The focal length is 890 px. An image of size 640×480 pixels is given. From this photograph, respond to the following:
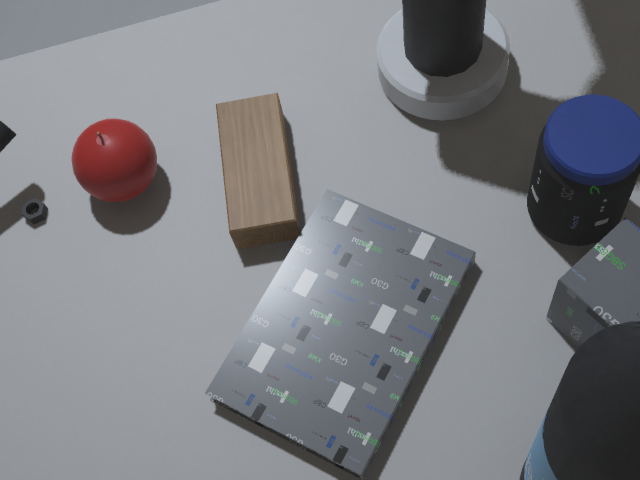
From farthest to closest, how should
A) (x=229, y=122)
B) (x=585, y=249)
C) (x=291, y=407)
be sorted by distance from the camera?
(x=229, y=122) > (x=585, y=249) > (x=291, y=407)

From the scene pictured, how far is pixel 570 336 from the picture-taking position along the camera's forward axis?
695 millimetres

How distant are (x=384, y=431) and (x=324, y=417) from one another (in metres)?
0.047

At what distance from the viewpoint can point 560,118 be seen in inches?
25.94

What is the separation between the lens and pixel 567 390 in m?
0.445

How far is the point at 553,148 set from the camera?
0.648 m

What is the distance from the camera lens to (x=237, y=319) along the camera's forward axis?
0.739 metres

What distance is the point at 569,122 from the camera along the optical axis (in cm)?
65.7

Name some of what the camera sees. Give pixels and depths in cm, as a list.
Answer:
- book (342, 331): 70.4 cm
- block (257, 172): 76.0 cm

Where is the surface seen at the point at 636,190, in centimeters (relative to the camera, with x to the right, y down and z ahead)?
(26.7, -4.2, 75.1)

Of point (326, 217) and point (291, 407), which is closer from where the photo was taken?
point (291, 407)

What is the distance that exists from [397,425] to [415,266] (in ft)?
0.420

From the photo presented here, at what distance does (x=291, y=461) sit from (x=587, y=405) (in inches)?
12.17

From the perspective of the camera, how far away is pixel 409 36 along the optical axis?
0.760 m

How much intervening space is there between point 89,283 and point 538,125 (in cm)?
41.8

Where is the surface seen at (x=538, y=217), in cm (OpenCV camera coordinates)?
(17.8, -1.8, 72.5)

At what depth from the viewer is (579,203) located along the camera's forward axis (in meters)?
0.667

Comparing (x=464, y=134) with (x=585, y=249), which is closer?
(x=585, y=249)
